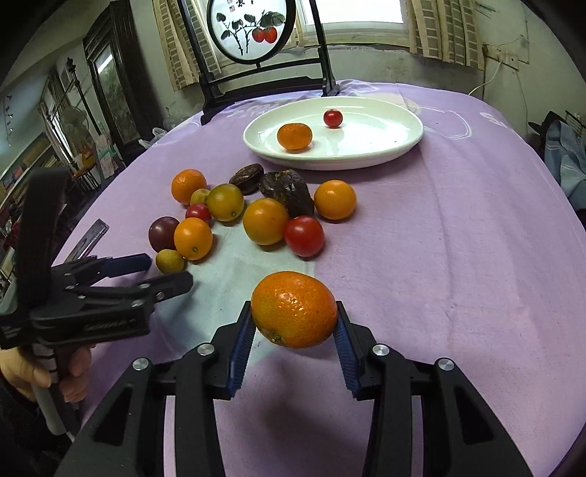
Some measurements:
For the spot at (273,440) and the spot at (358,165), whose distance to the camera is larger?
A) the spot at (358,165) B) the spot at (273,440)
A)
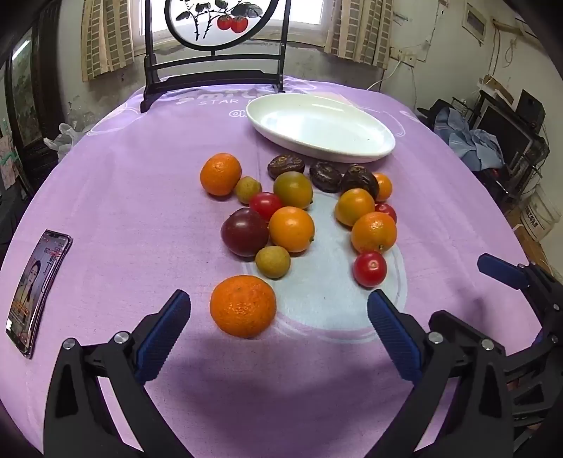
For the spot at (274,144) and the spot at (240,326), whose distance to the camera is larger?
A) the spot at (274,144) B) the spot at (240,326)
A)
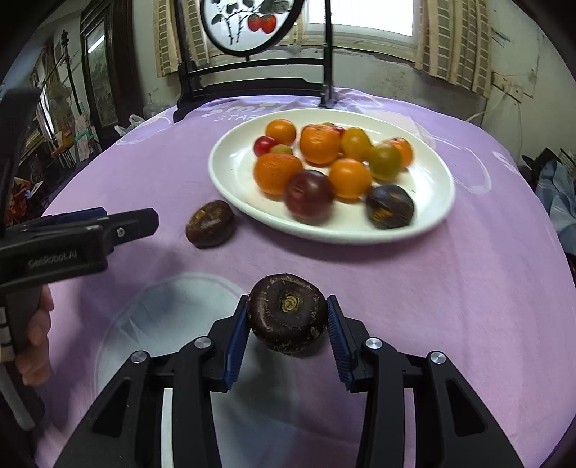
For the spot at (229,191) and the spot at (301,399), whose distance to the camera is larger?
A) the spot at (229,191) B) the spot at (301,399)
A)
